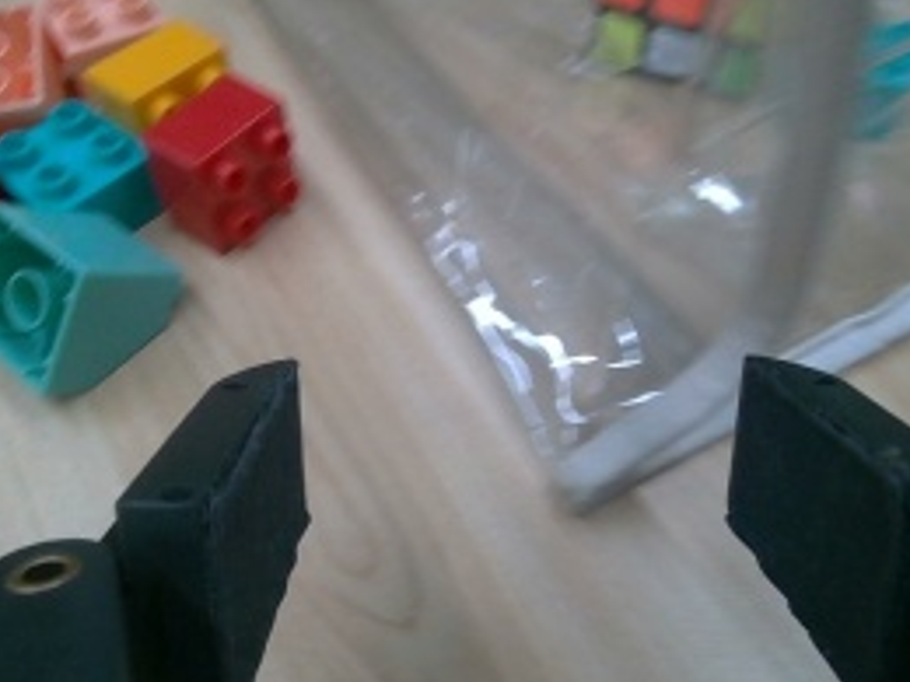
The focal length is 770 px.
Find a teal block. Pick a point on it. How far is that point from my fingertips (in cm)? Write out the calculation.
Where the fingertips would meet: at (514, 401), depth ~ 11.2 cm
Teal block: at (75, 288), depth ~ 15.9 cm
Forward = object depth - fingertip depth = 15.9 - 11.2 = 4.7 cm
Right of the fingertips ~ -8.8 cm
Down from the fingertips ~ -2.1 cm
Total distance = sqrt(forward**2 + right**2 + down**2) = sqrt(4.7**2 + (-8.8)**2 + (-2.1)**2) = 10.2 cm
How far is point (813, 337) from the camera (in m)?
0.19
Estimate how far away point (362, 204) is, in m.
0.21
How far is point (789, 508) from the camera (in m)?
0.09
